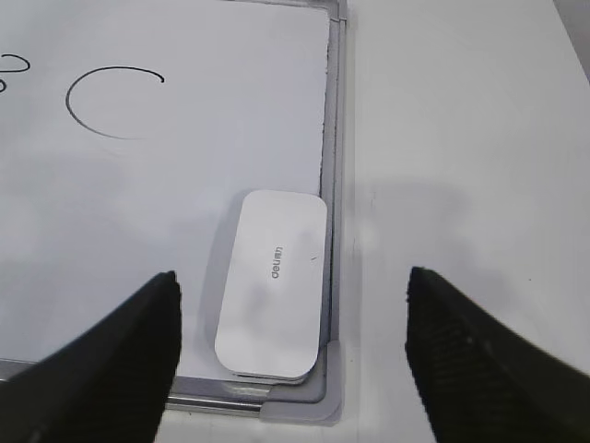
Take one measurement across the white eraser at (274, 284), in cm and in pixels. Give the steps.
Actual size ≈ 6.0 cm
Endpoints: (226, 278), (321, 290)
Apparent size = √((321 - 226)² + (290 - 278)²) = 96 px
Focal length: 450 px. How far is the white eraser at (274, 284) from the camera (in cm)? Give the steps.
Distance from the camera = focal length · actual size / apparent size = 450 · 6.0 / 96 = 28.1 cm
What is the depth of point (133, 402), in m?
0.089
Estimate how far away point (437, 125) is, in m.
0.425
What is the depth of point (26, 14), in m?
0.488
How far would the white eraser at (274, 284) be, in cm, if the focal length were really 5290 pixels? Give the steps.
Distance from the camera = focal length · actual size / apparent size = 5290 · 6.0 / 96 = 330.6 cm
